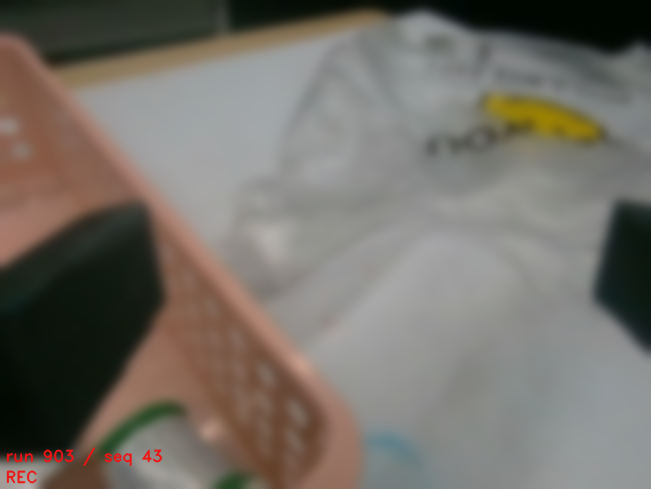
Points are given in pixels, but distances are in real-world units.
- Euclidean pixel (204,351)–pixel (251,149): 19.7 centimeters
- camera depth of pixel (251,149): 33.3 centimeters
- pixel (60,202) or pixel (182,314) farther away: pixel (60,202)
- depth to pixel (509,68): 47.0 centimeters
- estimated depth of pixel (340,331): 22.2 centimeters
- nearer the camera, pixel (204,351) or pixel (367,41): pixel (204,351)
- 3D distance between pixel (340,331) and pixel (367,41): 32.5 centimeters
